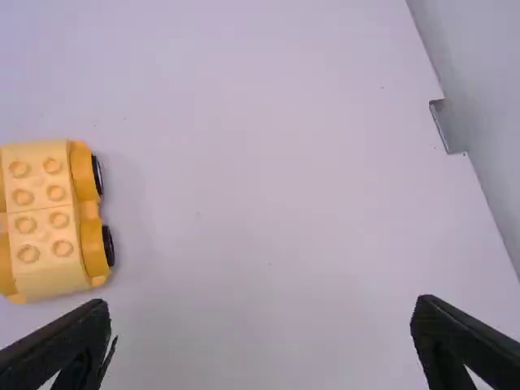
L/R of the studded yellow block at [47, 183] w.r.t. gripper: Left.
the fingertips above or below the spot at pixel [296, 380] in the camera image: Above.
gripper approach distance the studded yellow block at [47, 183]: 0.092 m.
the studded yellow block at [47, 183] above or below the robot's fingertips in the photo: Above.
